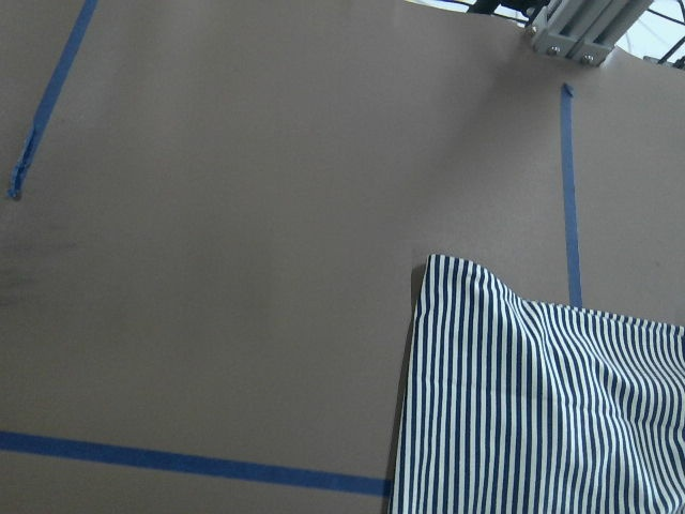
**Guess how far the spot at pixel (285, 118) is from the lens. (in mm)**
380 millimeters

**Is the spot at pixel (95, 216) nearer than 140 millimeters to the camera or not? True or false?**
False

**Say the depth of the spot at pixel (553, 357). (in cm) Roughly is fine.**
34 centimeters

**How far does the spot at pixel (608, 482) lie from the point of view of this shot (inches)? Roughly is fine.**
13 inches

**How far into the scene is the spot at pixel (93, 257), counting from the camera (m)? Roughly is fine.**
0.32 meters

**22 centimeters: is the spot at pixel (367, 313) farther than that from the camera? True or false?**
True

